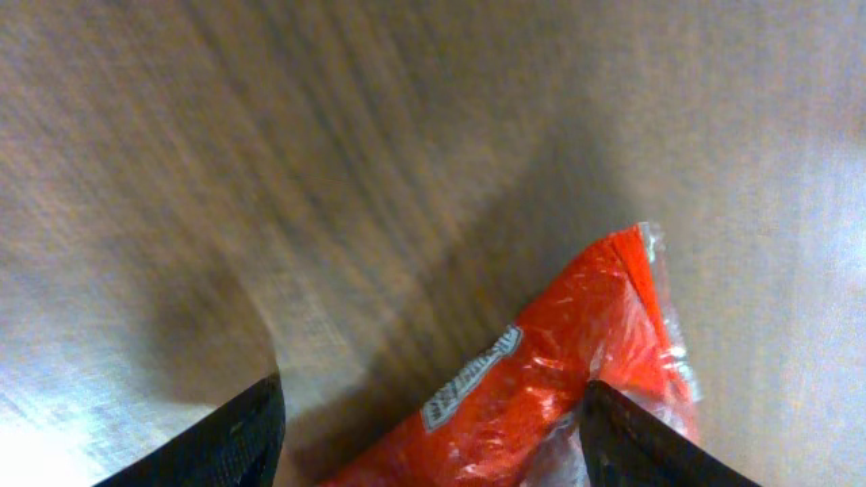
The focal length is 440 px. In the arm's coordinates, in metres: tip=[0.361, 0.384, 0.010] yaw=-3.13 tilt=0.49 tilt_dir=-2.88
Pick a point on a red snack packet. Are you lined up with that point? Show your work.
Red snack packet: pixel (587, 333)
Going straight down, the gripper lands at: (393, 357)
Gap right in the image ≈ 0.040 m
Gap up in the image ≈ 0.010 m
Image right, in the arm's axes = (cos(yaw), sin(yaw)) = (cos(-3.13), sin(-3.13)) = (-1.000, -0.012)
Image up, in the arm's axes = (-sin(yaw), cos(yaw)) = (0.012, -1.000)
Move = gap right · image right + gap up · image up = 0.040 · (-1.000, -0.012) + 0.010 · (0.012, -1.000) = (-0.040, -0.010) m
Goal = tip + move = (0.361, 0.384) + (-0.040, -0.010) = (0.321, 0.374) m
Length of the move = √((-0.040)² + (-0.010)²) = 0.041 m
Lined up (within 0.02 m)? 0.041 ≥ 0.02, so no
